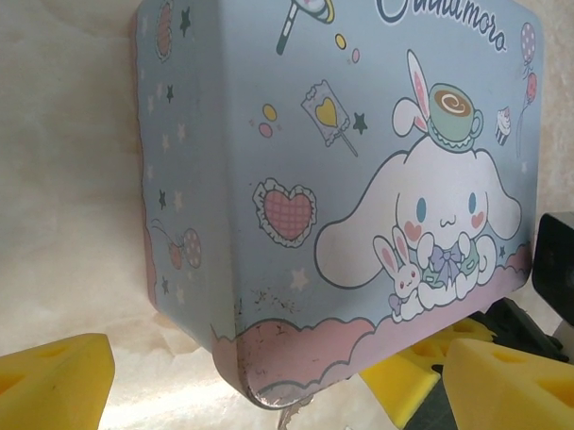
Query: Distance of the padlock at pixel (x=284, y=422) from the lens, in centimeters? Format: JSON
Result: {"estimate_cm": 19.2}
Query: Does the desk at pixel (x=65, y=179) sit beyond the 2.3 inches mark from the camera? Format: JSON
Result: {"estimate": true}
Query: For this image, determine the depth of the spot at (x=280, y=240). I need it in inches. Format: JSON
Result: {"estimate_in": 3.5}
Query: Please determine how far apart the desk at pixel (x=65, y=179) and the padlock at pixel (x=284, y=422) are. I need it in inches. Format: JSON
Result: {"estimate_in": 6.2}
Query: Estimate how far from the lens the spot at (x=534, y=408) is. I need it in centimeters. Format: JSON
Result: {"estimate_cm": 6.4}
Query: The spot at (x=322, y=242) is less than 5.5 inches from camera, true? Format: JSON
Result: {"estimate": true}
